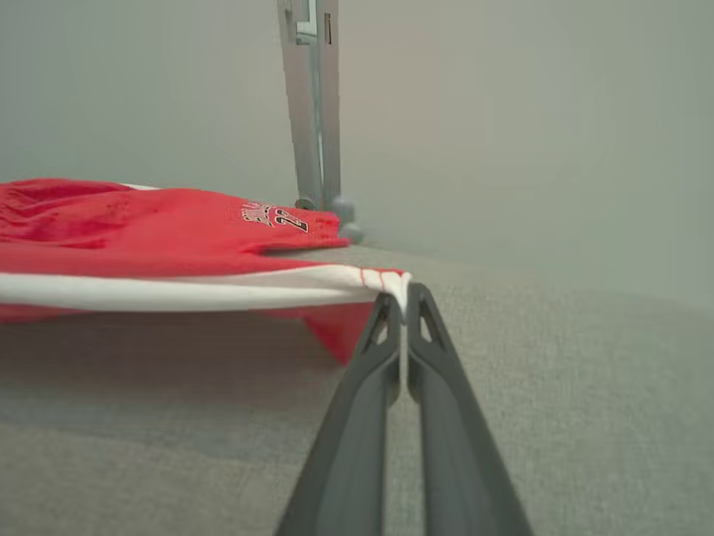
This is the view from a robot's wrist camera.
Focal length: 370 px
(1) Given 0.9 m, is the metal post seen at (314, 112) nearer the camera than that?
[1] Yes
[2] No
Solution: 1
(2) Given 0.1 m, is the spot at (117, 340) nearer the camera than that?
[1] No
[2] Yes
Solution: 1
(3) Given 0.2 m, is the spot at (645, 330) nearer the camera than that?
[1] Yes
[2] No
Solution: 2
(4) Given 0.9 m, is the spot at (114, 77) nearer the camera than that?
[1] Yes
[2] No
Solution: 1
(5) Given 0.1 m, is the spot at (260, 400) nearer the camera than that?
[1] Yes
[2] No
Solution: 2
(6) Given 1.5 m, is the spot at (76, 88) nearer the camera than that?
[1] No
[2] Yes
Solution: 2
